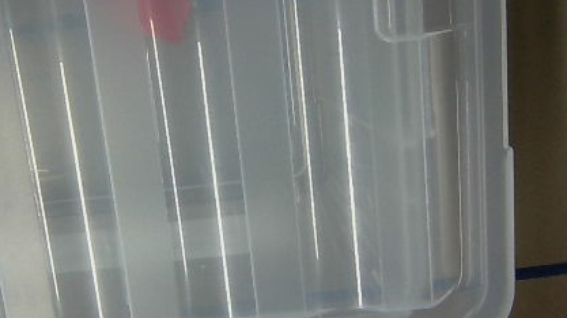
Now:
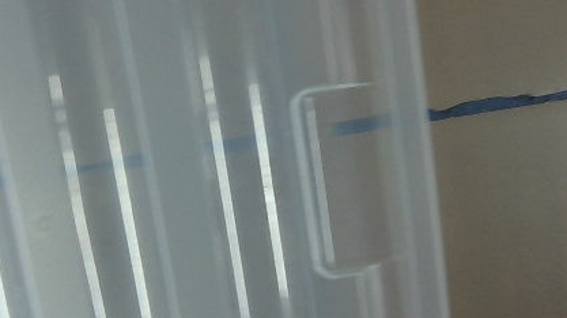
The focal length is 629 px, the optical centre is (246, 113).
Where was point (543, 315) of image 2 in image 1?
out of view
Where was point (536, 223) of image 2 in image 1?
out of view
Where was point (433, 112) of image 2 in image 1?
out of view
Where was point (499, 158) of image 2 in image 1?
out of view
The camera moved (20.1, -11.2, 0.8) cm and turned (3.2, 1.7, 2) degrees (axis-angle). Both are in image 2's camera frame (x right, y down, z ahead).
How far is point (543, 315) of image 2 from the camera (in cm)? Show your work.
Match in image 1: out of view, so can't triangulate
Depth ≈ 48.0 cm
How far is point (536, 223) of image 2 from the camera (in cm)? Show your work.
Match in image 1: out of view, so can't triangulate
Depth ≈ 46.9 cm
